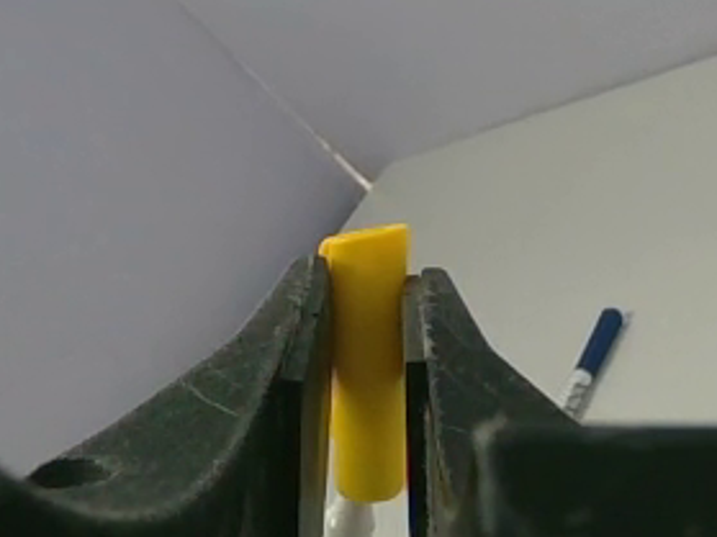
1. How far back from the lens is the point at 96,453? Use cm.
That's 8.4 cm.
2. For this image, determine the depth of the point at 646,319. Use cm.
Roughly 53.7 cm.
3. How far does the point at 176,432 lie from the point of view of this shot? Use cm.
8.8 cm, roughly.
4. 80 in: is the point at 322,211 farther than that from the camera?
No
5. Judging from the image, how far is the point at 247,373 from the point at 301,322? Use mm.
About 18 mm.
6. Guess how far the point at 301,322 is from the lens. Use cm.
That's 11.9 cm.
